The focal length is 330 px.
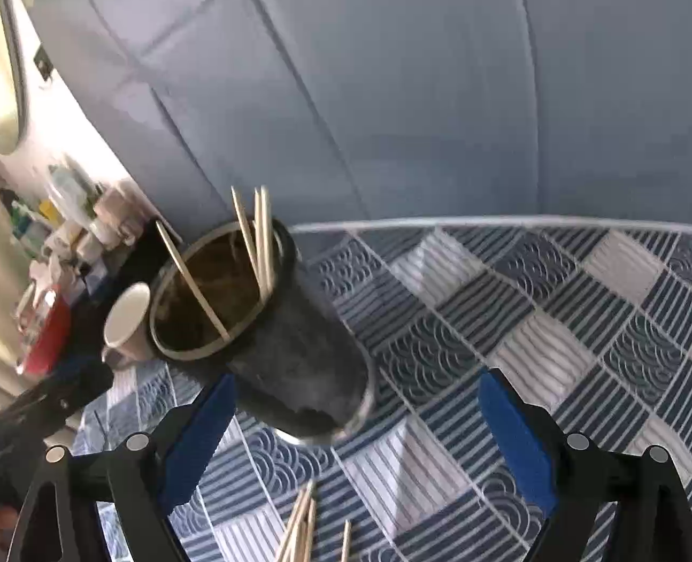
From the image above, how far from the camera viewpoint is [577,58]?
0.17m

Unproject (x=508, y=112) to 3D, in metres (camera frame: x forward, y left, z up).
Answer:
(0.234, -0.141, 0.148)

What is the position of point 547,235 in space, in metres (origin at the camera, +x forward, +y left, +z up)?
(0.306, -0.217, 0.050)

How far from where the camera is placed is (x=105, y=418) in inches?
14.11

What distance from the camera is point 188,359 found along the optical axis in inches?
5.90

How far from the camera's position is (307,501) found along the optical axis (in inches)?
8.86

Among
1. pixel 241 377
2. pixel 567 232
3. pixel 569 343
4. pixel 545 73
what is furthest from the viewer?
pixel 567 232

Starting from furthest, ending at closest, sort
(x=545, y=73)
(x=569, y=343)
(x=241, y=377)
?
1. (x=569, y=343)
2. (x=545, y=73)
3. (x=241, y=377)

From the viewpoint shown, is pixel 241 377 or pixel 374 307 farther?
pixel 374 307

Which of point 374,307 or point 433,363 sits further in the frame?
point 374,307

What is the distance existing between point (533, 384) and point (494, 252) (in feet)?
0.49

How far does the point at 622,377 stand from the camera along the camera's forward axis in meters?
0.19

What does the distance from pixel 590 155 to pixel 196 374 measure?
0.36 meters

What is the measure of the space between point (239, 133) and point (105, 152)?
31.0 centimetres

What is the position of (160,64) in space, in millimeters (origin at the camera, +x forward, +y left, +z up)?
(274, 214, 249)

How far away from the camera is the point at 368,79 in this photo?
9.92 inches

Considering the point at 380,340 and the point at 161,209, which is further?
the point at 161,209

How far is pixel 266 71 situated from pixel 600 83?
0.30 m

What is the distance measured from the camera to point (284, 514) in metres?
0.23

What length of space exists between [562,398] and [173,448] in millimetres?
263

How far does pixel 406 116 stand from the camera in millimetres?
274

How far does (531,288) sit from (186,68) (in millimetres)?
426

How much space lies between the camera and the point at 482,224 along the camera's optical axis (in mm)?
348
